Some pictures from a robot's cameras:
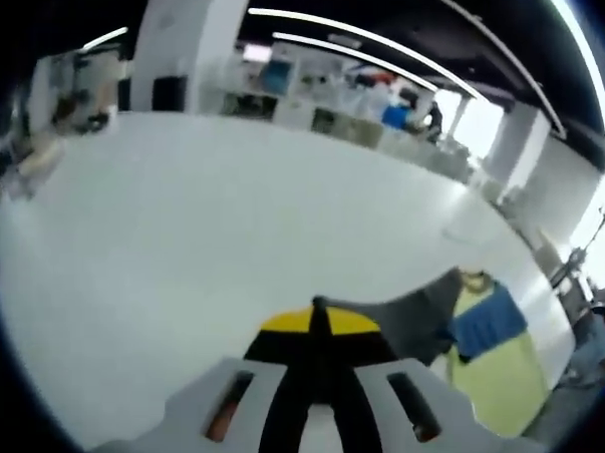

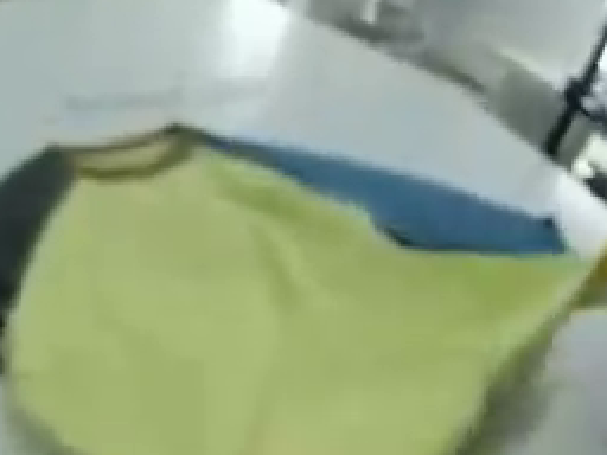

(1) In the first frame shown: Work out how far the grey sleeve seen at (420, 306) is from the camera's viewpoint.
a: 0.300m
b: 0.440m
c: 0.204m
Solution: a
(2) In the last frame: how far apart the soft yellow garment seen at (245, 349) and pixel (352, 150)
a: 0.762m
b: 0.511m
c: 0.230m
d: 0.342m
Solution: d
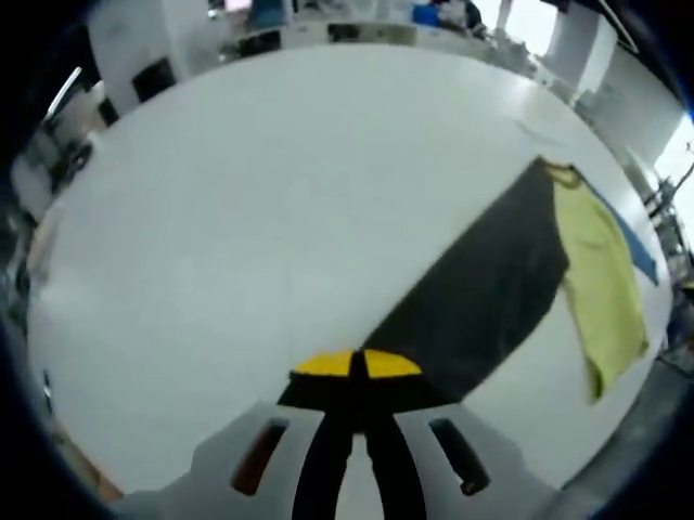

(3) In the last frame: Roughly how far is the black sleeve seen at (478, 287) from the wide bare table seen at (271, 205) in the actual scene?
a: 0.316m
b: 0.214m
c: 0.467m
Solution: b
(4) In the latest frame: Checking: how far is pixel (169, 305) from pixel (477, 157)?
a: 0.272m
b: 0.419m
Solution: b
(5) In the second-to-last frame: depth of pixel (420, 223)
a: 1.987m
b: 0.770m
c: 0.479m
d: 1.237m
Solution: c
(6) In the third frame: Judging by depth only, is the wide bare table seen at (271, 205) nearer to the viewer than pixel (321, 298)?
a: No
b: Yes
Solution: a
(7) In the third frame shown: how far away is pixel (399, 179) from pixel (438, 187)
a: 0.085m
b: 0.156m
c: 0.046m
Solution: c
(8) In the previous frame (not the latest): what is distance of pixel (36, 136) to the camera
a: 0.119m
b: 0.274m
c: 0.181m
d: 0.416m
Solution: d
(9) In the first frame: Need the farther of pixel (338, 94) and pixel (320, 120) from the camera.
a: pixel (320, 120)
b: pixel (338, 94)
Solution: a
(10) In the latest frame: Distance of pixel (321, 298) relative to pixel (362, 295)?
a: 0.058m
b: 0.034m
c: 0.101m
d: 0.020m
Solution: b
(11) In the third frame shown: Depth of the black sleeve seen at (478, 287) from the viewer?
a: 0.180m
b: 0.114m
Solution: a
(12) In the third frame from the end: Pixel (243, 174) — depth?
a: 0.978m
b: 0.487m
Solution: b
